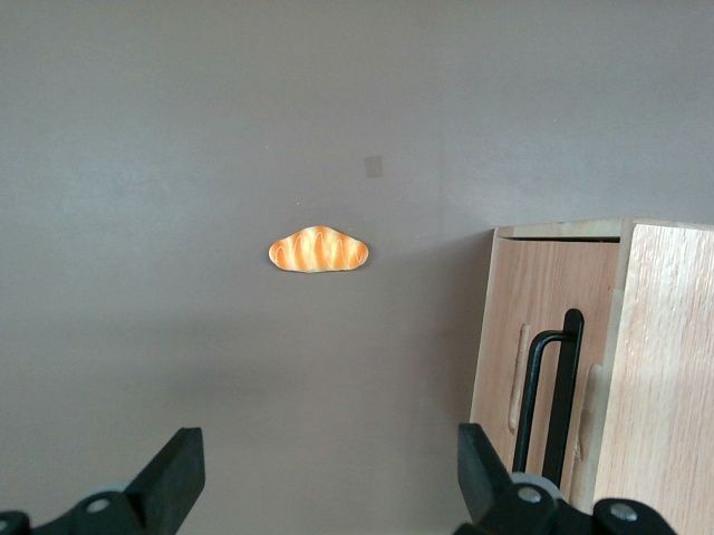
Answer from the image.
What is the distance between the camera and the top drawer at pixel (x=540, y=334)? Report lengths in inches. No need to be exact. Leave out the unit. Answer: 14
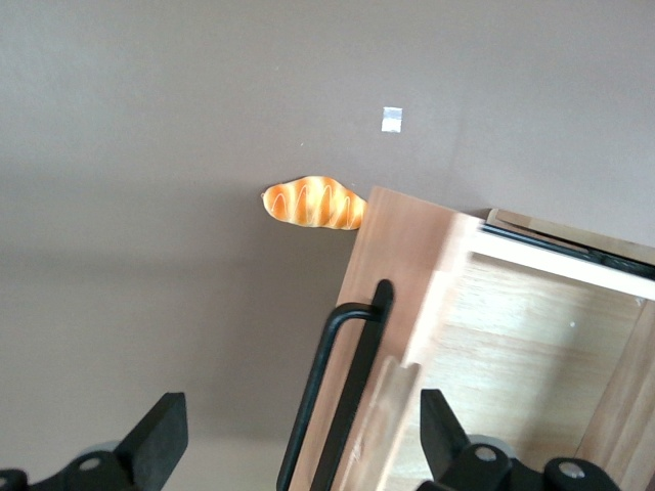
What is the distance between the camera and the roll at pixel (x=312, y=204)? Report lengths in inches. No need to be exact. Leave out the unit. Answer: 18
